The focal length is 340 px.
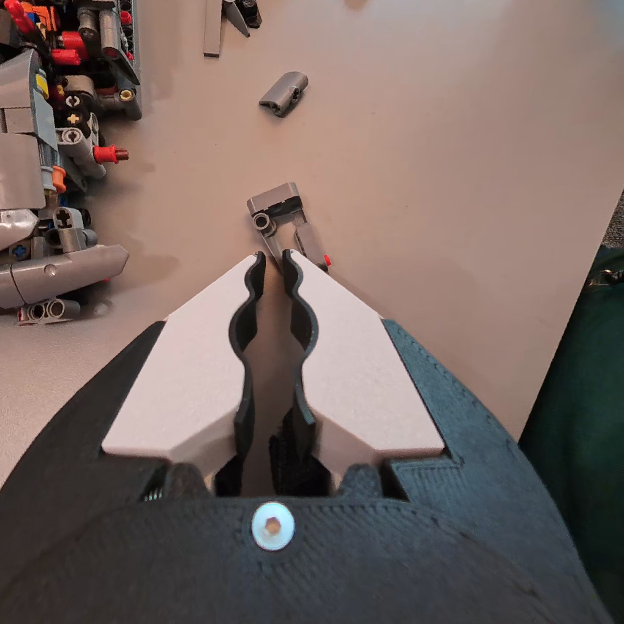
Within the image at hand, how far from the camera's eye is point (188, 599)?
44 mm

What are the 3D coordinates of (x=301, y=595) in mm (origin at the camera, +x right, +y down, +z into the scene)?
(-2, 35, 46)

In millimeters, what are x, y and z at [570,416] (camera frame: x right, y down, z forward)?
(111, 44, 167)

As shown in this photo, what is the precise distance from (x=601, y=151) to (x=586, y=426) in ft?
0.50

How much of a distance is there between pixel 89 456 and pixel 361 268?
129mm

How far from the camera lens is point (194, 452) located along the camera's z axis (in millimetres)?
64

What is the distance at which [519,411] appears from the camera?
167 millimetres

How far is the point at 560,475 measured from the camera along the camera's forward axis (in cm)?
15.9

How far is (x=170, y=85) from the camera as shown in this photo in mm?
156

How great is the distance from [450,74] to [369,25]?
5.4 centimetres

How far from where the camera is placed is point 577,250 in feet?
0.62

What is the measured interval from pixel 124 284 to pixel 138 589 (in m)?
0.12

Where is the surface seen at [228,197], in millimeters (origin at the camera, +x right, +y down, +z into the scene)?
(-41, -55, 154)

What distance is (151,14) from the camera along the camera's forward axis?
16.0 centimetres

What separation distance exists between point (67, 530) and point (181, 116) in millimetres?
170

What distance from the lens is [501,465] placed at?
0.07 m

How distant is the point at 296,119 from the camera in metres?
0.17
